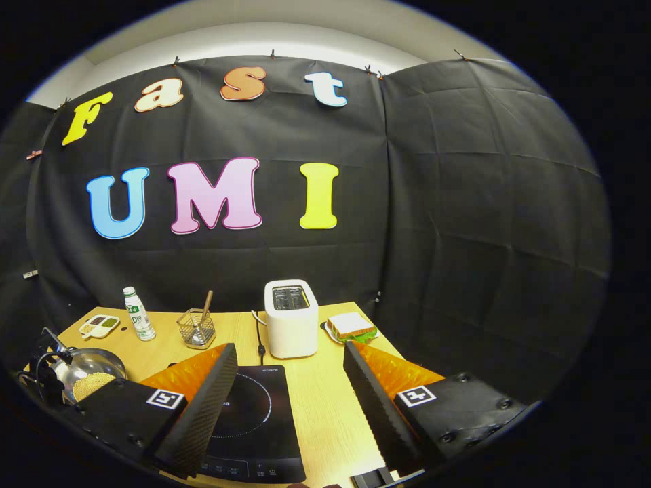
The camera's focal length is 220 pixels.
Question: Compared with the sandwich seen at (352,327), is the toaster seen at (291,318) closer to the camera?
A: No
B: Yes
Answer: B

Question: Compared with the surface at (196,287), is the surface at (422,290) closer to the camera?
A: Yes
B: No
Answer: B

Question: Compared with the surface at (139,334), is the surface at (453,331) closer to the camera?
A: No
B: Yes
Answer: A

